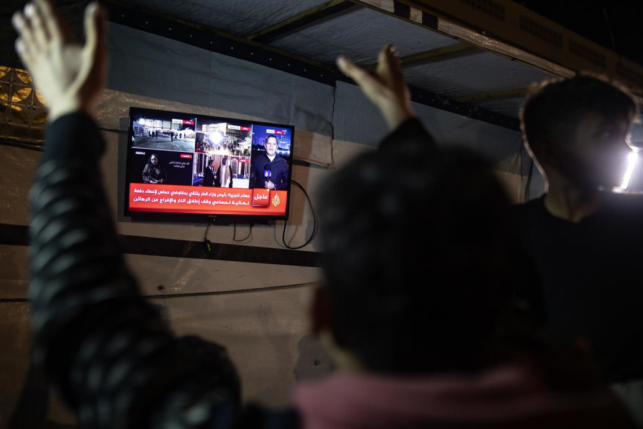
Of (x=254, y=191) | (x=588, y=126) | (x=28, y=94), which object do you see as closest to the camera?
(x=588, y=126)

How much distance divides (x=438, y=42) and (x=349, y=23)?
698 millimetres

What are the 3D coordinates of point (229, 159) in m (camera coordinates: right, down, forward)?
(-0.70, -0.41, 3.43)

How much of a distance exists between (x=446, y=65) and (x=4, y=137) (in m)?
3.32

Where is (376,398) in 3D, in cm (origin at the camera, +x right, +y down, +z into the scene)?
(5, 19, 48)

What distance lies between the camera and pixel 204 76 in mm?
3519

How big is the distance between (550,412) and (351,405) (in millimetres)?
196

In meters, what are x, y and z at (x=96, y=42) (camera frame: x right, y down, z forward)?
(-0.39, -0.30, 0.77)

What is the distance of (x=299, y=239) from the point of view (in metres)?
4.17

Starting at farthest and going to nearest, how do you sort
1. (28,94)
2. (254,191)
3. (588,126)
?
(254,191) > (28,94) > (588,126)

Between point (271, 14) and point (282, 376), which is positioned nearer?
point (271, 14)

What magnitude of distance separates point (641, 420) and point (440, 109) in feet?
13.4

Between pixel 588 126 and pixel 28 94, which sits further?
pixel 28 94

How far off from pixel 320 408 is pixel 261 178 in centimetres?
317

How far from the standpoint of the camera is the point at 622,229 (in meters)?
1.39

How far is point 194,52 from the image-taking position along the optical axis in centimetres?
346

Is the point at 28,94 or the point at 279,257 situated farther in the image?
the point at 279,257

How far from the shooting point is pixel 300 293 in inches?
164

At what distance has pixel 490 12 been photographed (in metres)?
3.90

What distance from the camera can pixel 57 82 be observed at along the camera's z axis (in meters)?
0.74

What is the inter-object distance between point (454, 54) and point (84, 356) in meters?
3.57

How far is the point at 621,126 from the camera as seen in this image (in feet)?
4.82

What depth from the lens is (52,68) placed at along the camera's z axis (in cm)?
75
